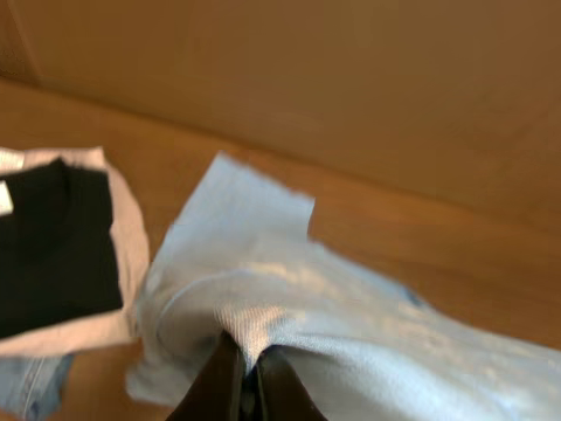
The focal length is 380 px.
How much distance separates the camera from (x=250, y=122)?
686 mm

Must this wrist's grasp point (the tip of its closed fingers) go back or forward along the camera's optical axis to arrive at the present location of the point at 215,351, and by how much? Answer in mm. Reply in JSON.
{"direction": "back", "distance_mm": 18}

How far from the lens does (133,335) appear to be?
482 mm

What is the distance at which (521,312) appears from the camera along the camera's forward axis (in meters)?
0.720

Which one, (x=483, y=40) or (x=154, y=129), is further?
(x=154, y=129)

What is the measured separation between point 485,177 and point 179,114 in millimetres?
580

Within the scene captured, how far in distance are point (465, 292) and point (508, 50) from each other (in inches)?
15.93

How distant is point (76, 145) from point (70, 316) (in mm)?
329

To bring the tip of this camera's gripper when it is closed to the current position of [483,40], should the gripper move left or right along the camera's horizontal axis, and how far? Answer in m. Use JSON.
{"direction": "right", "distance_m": 0.269}

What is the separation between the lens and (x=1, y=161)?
494 millimetres

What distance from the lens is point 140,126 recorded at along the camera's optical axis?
2.251ft

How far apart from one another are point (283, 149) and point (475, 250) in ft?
1.380

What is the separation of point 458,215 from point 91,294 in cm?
69.6

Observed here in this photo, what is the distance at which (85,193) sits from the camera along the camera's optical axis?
0.464 meters

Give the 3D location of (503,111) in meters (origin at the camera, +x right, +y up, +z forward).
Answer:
(0.337, 0.150, 0.603)

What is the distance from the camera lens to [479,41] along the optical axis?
0.511m

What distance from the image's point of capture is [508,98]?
22.95 inches

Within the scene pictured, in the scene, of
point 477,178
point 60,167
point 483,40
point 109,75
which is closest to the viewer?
point 60,167

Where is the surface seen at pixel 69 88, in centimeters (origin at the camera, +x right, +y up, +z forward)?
(-38.8, 22.5, 66.6)

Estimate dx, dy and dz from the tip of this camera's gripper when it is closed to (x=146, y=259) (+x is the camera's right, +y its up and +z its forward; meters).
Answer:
(-0.182, -0.035, 0.430)

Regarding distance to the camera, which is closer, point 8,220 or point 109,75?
point 8,220

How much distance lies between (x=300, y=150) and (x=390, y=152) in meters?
0.163

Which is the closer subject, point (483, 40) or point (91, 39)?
point (483, 40)

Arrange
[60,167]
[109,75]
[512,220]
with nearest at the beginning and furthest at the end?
[60,167]
[109,75]
[512,220]

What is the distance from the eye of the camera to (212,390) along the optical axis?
6.1 centimetres

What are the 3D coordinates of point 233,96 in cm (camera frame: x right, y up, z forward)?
(-8.2, 19.3, 64.0)

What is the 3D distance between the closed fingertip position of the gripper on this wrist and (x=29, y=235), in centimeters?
43.7
